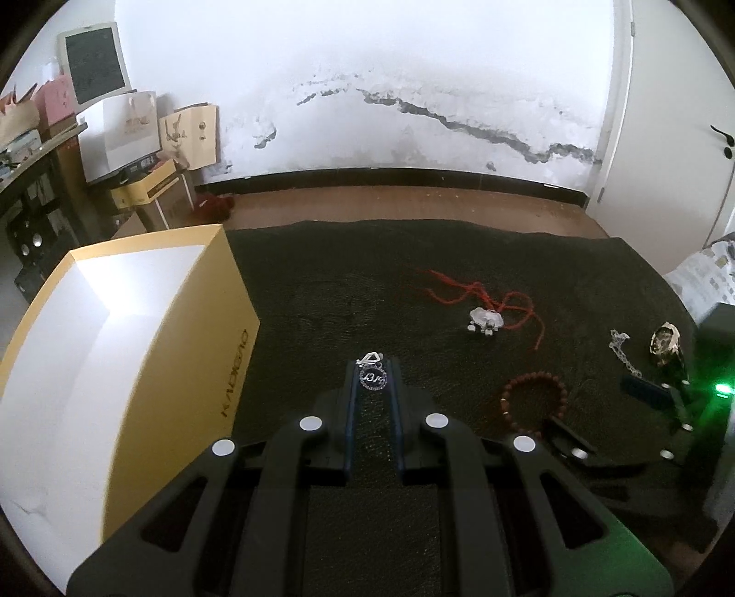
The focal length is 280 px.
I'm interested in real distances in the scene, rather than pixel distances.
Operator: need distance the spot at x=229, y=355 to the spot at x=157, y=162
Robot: approx. 133.1 cm
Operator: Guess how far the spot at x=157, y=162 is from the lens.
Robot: approx. 92.4 cm
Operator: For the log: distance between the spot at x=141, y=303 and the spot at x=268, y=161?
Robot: approx. 137.0 cm
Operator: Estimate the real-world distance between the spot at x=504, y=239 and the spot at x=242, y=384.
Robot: approx. 35.5 cm
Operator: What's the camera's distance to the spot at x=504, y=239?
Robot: approx. 34.8 cm
